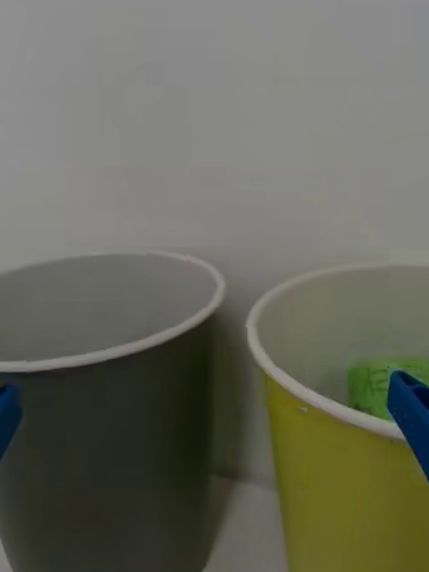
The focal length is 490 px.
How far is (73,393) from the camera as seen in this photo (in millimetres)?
265

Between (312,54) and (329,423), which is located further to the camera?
(312,54)

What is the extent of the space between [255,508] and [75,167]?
1.144 ft

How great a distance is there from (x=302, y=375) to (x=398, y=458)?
15.4cm

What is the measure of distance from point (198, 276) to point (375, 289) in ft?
0.434

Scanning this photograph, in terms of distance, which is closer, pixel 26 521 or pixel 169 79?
pixel 26 521

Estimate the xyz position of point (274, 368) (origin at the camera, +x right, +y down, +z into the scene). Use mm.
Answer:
(28, 38, 236)

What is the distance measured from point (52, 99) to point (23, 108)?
0.116ft

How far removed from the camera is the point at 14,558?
356 millimetres

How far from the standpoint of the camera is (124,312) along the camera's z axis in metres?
0.438

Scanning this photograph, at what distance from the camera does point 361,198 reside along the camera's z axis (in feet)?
1.133

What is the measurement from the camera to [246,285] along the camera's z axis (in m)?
0.406

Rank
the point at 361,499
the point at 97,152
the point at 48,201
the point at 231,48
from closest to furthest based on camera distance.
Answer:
the point at 361,499
the point at 231,48
the point at 97,152
the point at 48,201

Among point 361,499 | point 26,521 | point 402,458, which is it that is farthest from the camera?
point 26,521

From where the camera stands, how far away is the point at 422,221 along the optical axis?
13.27 inches

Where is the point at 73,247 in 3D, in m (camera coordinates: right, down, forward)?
(-0.133, -0.036, 0.459)

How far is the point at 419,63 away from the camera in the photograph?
30.5cm

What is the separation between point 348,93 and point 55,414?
273 mm

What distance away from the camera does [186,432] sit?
32.7 cm

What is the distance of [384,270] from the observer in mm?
357

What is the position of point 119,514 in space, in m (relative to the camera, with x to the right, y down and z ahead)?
(-0.060, 0.143, 0.318)

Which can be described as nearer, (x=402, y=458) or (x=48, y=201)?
(x=402, y=458)

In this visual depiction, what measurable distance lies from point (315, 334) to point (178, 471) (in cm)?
13.1
